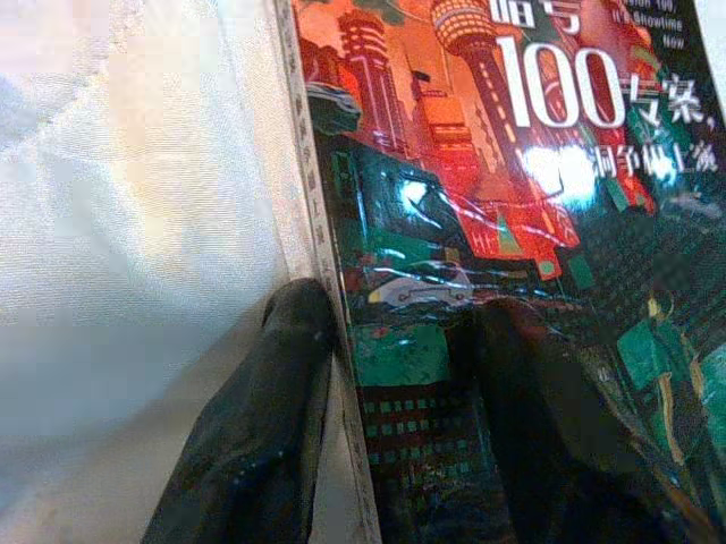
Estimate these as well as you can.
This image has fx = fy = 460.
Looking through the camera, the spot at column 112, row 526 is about 8.4 cm away.
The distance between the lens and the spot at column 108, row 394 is 8.5 cm.
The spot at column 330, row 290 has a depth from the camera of 9.7 cm.
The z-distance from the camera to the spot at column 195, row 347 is 9.1 cm.
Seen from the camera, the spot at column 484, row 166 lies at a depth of 10.6 cm.
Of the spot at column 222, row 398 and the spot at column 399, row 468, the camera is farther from the spot at column 399, row 468.
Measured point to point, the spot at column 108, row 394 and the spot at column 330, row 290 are 4.7 cm apart.
